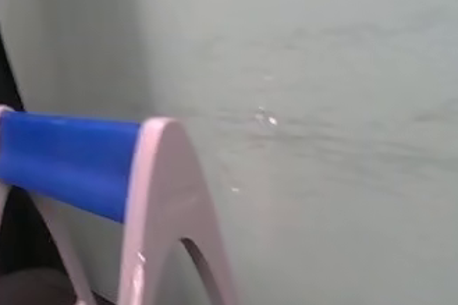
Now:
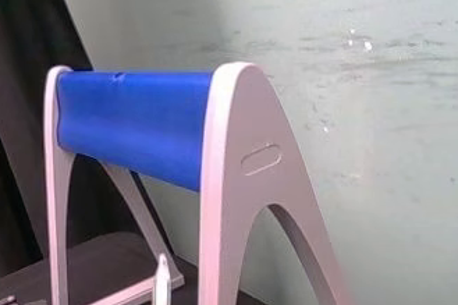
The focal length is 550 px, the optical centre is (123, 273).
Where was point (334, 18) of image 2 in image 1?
[246, 94]
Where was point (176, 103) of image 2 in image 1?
[108, 146]
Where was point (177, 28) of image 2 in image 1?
[108, 86]
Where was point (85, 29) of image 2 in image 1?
[20, 77]
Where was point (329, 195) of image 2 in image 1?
[235, 248]
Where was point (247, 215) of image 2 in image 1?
[164, 243]
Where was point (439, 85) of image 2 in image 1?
[328, 160]
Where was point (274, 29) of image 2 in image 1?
[195, 98]
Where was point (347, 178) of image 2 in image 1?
[251, 234]
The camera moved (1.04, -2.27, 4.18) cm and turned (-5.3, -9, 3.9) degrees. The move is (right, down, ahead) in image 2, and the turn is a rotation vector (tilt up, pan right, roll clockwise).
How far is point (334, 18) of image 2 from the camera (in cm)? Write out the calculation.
Same point in image 1: (246, 94)
Lens distortion: small
Corrected for the turn = (246, 94) rotated by (5.3, 9, -3.9) degrees = (332, 13)
Disparity in y = 13 - 18 = -5 px, too small to triangulate
Depth by eye ≈ 67.3 cm
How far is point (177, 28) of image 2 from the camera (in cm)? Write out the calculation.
Same point in image 1: (108, 86)
Lens distortion: small
Corrected for the turn = (108, 86) rotated by (5.3, 9, -3.9) degrees = (181, 24)
Disparity in x = 181 - 177 = 4 px, too small to triangulate
Depth by eye ≈ 98.9 cm
